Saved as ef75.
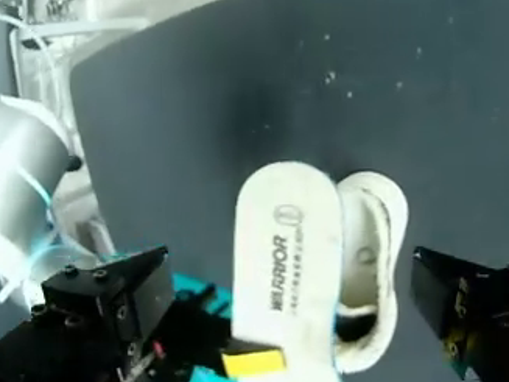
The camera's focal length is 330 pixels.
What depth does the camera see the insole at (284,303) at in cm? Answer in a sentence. The insole at (284,303) sits about 20 cm away.
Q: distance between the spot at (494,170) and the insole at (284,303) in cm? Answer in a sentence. It's about 22 cm.
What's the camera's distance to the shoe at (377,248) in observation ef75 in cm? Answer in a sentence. The shoe at (377,248) in observation ef75 sits about 28 cm away.
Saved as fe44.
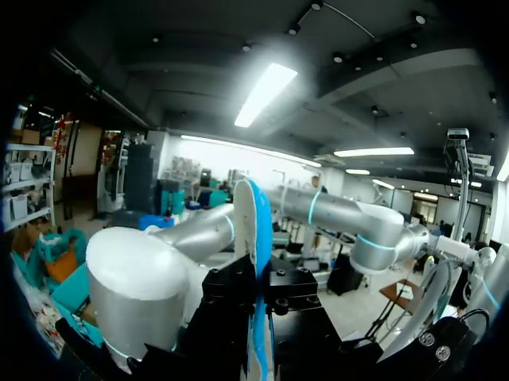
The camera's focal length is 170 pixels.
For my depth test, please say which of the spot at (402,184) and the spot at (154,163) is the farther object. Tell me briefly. the spot at (402,184)
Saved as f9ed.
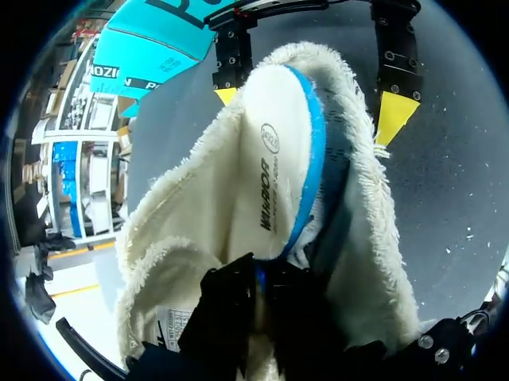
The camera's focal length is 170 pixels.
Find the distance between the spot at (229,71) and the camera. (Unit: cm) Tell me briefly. Close to 8 cm.
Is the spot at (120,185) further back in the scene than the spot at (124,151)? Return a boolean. True
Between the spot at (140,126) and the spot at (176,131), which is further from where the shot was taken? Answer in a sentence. The spot at (140,126) is more distant.
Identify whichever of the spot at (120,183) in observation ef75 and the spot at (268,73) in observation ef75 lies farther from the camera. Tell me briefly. The spot at (120,183) in observation ef75, I'd say.
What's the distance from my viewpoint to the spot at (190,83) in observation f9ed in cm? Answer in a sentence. It's about 18 cm away.
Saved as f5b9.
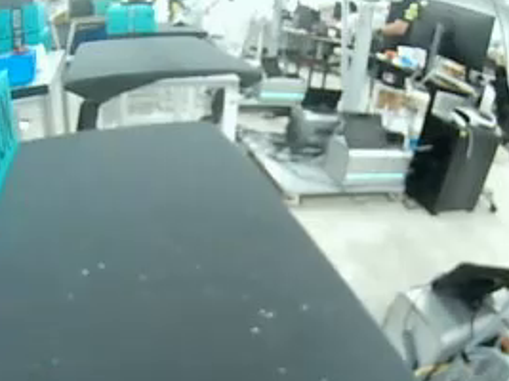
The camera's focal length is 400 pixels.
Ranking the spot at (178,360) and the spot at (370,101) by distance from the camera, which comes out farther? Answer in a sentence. I think the spot at (370,101).
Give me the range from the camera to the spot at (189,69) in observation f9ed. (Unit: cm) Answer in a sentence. Its depth is about 18 cm.
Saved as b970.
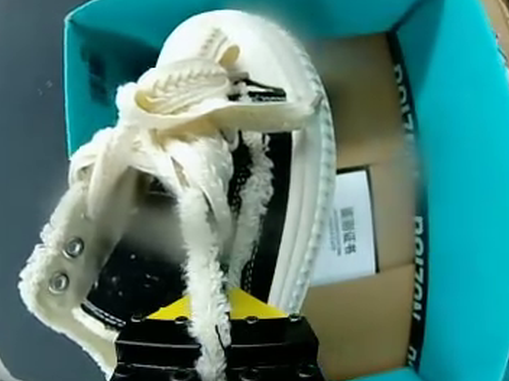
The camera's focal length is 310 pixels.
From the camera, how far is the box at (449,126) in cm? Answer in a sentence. I'd say 22 cm.
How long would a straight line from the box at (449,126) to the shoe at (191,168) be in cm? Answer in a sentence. They're about 23 cm apart.
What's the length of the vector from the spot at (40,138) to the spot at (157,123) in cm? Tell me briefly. About 33 cm apart.
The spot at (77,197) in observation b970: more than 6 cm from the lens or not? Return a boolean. True
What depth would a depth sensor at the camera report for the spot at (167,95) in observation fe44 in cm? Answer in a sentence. It's 307 cm away.
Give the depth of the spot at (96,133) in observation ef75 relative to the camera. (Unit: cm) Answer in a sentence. Its depth is about 58 cm.
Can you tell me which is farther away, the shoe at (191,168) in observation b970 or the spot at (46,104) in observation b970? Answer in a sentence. It's the spot at (46,104) in observation b970.
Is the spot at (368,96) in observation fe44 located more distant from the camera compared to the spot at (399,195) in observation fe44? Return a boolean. False
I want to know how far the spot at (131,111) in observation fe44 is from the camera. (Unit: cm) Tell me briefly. 287 cm, roughly.
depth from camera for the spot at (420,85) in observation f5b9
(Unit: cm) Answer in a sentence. It's about 217 cm away.
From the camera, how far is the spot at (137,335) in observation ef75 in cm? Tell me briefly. Estimated at 9 cm.
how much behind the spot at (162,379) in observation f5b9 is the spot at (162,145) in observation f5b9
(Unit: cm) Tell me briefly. Something like 42 cm.
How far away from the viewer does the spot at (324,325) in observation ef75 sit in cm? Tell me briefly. Estimated at 18 cm.
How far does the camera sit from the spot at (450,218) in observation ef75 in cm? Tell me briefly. Somewhere near 28 cm.
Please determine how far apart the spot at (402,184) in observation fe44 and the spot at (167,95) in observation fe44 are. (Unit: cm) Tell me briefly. Estimated: 743 cm.
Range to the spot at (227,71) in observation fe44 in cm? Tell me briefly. 200 cm, roughly.
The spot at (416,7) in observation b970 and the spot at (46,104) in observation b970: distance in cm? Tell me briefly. 43 cm or so.
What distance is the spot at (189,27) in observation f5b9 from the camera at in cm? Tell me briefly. 294 cm or so.
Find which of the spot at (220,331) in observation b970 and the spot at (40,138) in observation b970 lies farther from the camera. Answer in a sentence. The spot at (40,138) in observation b970 sits farther back.
